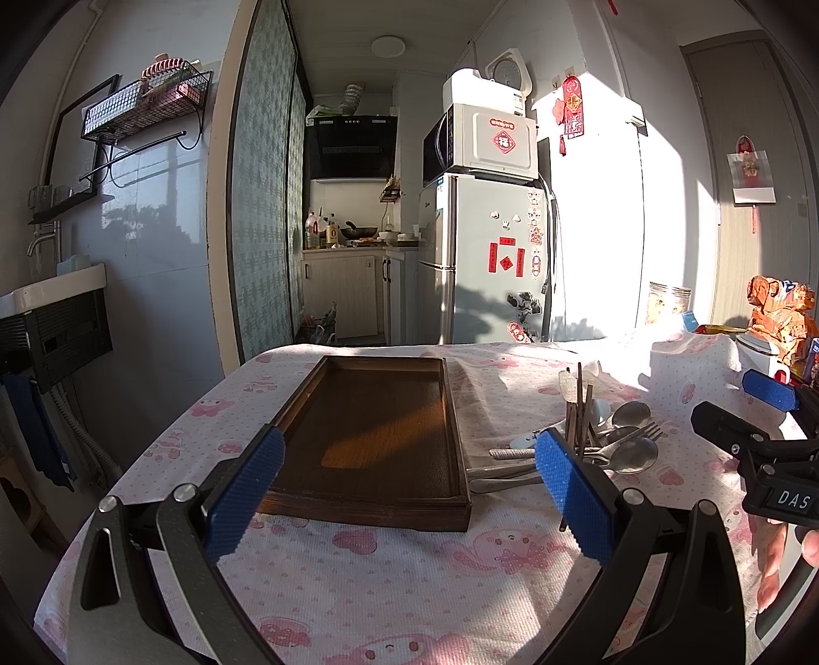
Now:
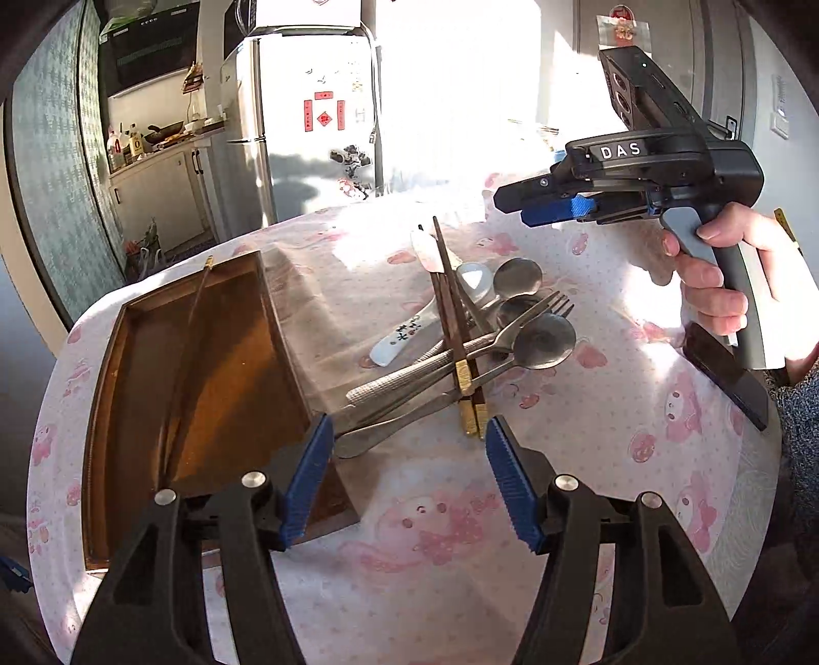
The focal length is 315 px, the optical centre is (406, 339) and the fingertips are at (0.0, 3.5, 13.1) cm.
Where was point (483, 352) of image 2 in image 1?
[588, 456]
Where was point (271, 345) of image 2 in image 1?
[444, 418]
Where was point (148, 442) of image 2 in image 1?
[326, 442]
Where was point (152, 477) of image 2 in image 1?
[320, 461]
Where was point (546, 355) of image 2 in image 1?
[633, 464]
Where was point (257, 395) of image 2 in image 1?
[424, 443]
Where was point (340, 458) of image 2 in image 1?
[471, 491]
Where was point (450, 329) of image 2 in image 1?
[569, 438]
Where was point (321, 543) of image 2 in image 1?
[433, 536]
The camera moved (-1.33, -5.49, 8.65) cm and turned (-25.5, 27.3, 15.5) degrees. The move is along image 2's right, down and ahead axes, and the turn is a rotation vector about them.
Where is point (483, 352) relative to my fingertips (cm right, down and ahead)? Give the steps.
Same point in image 1: (588, 456)
Lens distortion: too large to triangulate
Depth by eye ~ 20.5 cm
Right of the camera = (x - centre x) * depth / focal length = (483 - 406) * 20.5 / 315 = 5.0 cm
Down from the camera = (y - centre y) * depth / focal length = (352 - 339) * 20.5 / 315 = 0.8 cm
From the fingertips = (right, down, depth) - fingertips = (5.0, 0.8, 20.5) - (0.0, 3.5, 13.1) = (5.0, -2.7, 7.4) cm
Between the fingers? no
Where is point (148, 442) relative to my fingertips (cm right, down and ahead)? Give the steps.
Same point in image 1: (326, 442)
Lens distortion: too large to triangulate
Depth by eye ~ 14.8 cm
Right of the camera ~ -17.1 cm
Down from the camera ~ 6.9 cm
From the fingertips = (right, down, depth) - fingertips = (-17.1, 6.9, 14.8) - (0.0, 3.5, 13.1) = (-17.1, 3.4, 1.7) cm
Between the fingers? no
